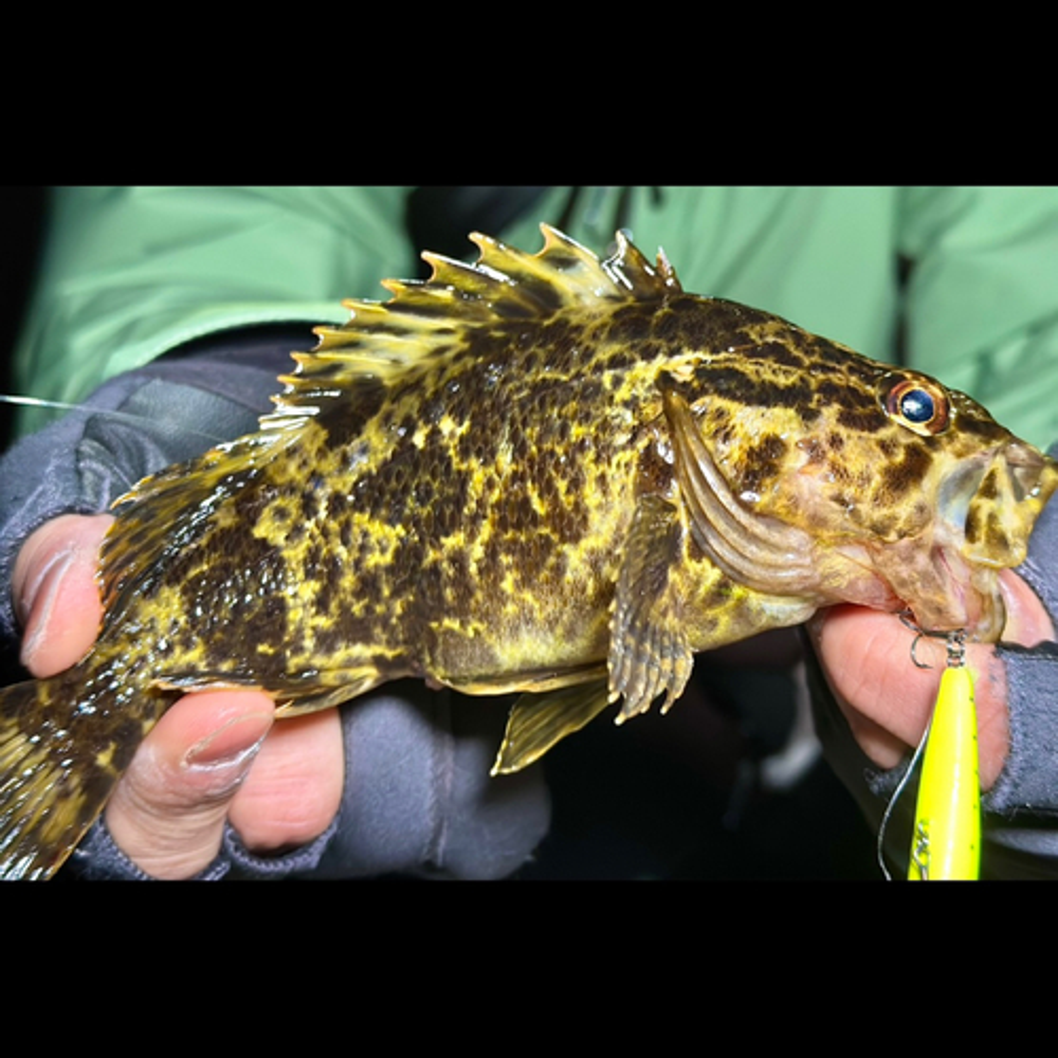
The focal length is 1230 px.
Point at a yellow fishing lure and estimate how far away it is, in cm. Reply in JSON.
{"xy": [949, 786], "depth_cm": 22.2}
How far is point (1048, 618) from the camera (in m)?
0.264
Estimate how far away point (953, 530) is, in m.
0.235
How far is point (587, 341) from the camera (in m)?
0.250
